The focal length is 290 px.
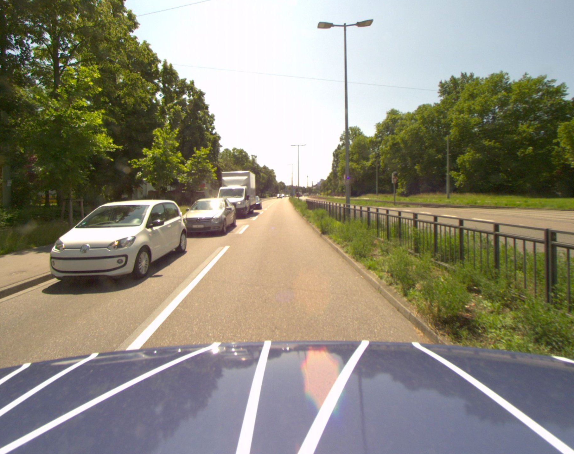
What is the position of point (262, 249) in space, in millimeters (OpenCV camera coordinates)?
(-782, 651, 8708)

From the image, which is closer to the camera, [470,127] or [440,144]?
[470,127]

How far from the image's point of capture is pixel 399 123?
70931 millimetres

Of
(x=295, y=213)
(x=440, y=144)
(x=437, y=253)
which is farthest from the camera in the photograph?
(x=440, y=144)

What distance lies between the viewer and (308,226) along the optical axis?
46.3 ft

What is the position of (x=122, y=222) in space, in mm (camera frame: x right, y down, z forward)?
(-4037, -118, 6802)

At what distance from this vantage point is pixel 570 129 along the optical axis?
3825 cm

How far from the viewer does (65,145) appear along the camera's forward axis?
1004cm

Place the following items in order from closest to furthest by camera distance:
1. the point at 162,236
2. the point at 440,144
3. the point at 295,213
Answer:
1. the point at 162,236
2. the point at 295,213
3. the point at 440,144

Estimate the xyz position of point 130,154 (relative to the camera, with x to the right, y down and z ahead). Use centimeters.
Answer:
(-1359, -629, 2355)

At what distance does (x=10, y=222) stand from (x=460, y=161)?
6277 centimetres

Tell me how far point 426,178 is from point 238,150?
42.2m

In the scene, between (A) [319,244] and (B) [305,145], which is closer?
(A) [319,244]

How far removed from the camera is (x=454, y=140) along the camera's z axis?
5758 cm

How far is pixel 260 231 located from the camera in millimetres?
12943

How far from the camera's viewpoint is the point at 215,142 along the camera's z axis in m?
37.6

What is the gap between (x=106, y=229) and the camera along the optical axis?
6.68 m

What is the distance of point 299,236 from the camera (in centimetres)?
1123

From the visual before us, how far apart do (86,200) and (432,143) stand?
2523 inches

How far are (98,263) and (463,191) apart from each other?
62.9 meters

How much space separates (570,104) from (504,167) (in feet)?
60.9

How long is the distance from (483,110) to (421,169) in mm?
14705
